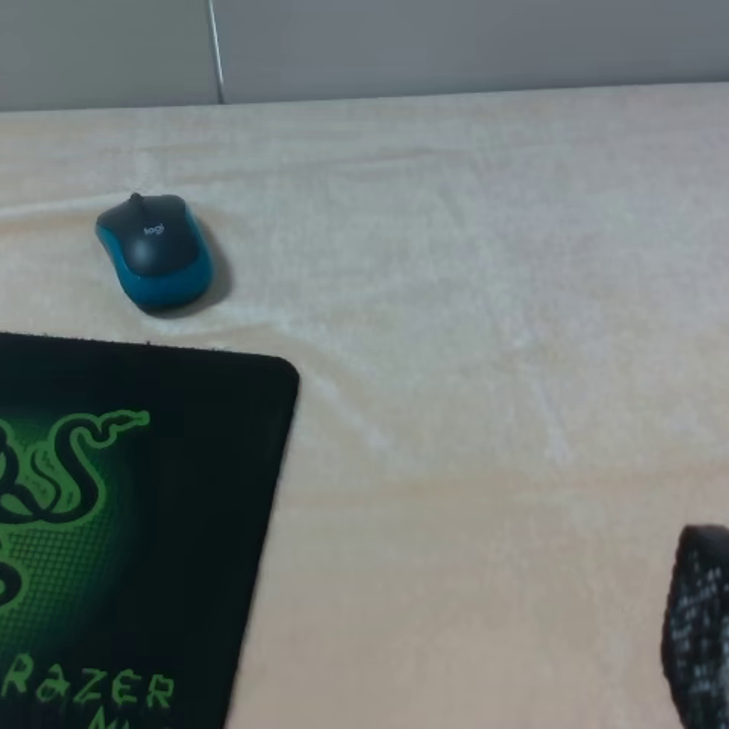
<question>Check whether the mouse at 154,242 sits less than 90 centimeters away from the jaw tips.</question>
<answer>yes</answer>
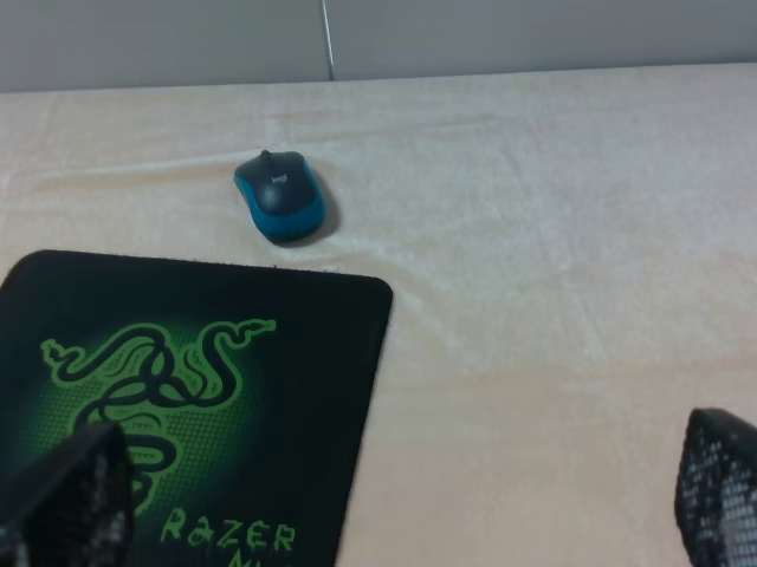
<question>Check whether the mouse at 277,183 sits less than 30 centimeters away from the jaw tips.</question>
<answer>no</answer>
